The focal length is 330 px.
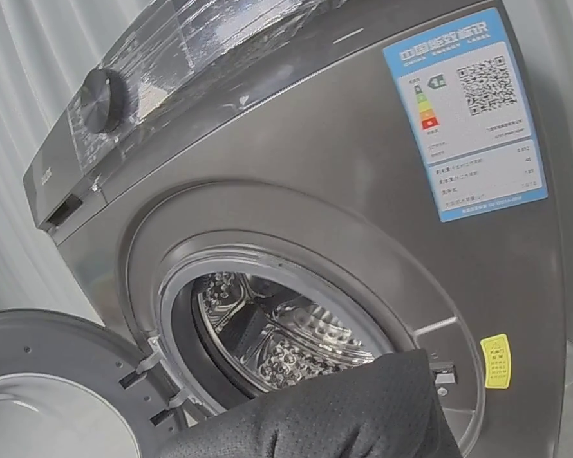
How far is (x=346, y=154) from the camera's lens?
0.719 ft

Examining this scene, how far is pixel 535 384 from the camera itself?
211 mm

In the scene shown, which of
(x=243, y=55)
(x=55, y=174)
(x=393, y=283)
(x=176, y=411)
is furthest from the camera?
(x=176, y=411)

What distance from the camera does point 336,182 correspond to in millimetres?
230

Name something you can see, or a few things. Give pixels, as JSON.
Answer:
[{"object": "garment", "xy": [331, 455]}]

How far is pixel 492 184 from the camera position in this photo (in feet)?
0.60

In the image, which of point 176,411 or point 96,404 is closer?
point 96,404

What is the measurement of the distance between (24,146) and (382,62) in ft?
5.49

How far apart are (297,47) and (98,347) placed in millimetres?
435

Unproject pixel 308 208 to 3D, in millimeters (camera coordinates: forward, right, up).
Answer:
(255, 16, 16)

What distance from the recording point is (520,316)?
20.2 centimetres

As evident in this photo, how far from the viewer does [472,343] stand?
0.23m

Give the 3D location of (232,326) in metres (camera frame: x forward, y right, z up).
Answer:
(0.666, -0.113, -0.200)

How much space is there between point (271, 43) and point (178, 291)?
274mm

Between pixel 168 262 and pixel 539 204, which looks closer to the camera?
pixel 539 204

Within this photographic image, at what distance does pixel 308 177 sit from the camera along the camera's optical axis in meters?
0.24

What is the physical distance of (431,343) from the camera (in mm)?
250

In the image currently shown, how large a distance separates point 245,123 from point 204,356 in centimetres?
37.2
